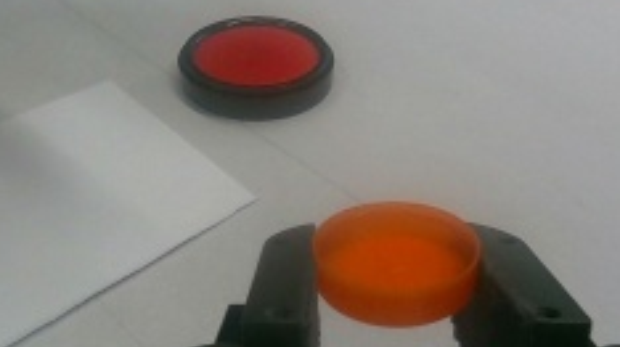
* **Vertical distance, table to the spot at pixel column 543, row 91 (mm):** 0
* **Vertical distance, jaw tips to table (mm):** 58
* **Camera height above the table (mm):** 144
